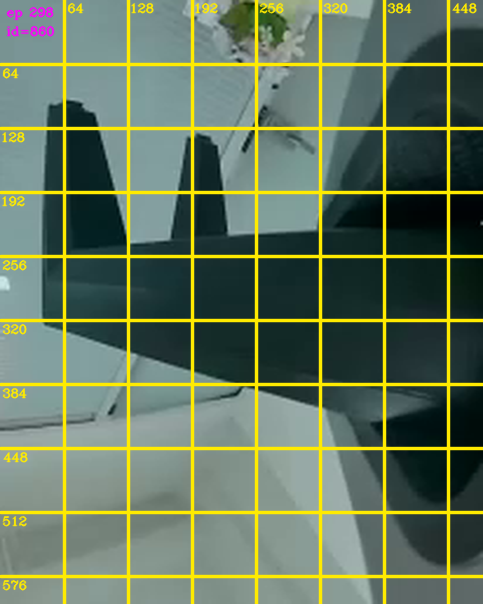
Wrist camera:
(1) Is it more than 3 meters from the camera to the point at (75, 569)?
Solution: No.
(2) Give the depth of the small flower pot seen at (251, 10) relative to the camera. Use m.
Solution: 0.60 meters.
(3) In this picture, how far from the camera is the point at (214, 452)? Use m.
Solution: 2.49 meters.
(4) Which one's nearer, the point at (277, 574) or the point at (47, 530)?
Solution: The point at (47, 530).
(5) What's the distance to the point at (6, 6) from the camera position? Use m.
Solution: 0.46 meters.
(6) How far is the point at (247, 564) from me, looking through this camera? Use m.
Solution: 2.30 meters.
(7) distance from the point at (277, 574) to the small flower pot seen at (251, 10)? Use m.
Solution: 2.94 meters.
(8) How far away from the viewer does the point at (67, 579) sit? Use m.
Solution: 1.61 meters.
